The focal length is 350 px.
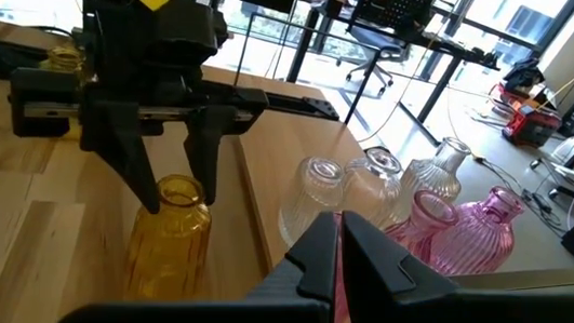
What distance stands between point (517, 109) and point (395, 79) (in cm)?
143.4

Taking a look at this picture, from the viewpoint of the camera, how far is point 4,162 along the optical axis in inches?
14.48

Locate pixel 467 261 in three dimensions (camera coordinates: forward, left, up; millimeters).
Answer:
(281, -150, -84)

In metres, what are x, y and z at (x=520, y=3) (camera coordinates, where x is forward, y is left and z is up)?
(4.091, -2.831, 1.915)

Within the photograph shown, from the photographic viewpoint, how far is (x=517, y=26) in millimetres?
4256

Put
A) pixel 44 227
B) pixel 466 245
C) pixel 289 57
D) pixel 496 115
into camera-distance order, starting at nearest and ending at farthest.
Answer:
1. pixel 466 245
2. pixel 44 227
3. pixel 289 57
4. pixel 496 115

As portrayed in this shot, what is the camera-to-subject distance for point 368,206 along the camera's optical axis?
320mm

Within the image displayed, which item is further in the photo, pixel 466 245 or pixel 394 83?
pixel 394 83

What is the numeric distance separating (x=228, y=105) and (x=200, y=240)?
0.358ft

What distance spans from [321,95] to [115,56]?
1.708 ft

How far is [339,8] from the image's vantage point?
222.9cm

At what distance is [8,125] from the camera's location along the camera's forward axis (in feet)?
1.35

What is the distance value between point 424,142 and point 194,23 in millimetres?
3135

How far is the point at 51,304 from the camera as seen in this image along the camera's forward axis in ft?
0.90

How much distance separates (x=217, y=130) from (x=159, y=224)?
3.33 inches

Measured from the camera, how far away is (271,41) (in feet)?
11.19

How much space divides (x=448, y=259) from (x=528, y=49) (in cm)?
542.2

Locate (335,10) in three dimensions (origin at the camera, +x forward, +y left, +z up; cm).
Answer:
(224.1, -31.4, 97.1)

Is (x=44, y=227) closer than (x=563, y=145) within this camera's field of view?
Yes

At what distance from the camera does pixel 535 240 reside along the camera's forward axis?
90.96 inches

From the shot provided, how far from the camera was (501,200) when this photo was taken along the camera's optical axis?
0.28 metres

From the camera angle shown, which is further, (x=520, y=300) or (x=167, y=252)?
(x=167, y=252)

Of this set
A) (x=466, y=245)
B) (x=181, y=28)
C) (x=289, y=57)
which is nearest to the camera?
(x=181, y=28)
